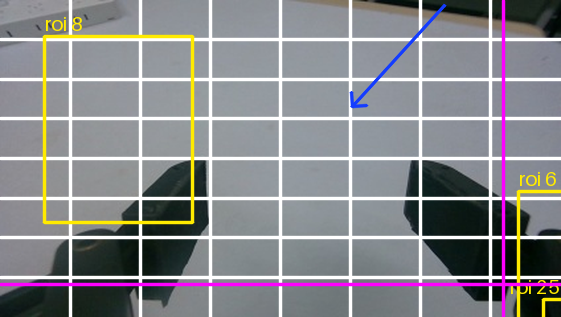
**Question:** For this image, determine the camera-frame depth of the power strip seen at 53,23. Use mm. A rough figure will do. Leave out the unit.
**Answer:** 390

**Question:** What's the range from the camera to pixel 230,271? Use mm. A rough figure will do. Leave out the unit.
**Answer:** 163

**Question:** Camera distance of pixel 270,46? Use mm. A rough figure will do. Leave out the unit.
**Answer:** 341

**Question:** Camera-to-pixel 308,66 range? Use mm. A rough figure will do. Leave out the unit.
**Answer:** 309

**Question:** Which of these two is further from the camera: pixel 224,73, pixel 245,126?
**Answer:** pixel 224,73

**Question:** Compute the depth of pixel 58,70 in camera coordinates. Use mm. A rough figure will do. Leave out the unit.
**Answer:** 328

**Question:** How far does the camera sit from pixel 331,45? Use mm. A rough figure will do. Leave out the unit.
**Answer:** 338

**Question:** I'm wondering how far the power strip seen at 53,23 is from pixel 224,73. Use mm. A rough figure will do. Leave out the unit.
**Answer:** 280

